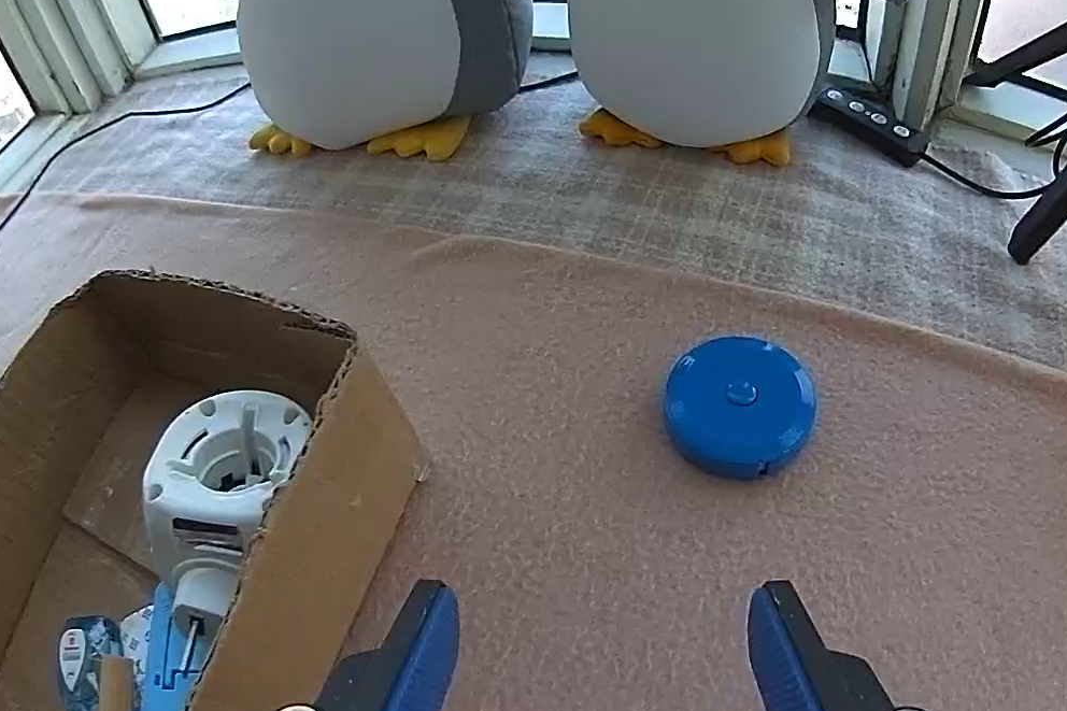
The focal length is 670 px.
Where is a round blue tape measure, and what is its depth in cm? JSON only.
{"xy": [738, 401], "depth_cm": 20.7}
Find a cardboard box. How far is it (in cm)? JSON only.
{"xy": [33, 528], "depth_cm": 20.0}
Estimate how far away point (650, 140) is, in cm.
30.5
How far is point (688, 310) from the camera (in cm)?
24.6
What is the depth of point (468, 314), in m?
0.255
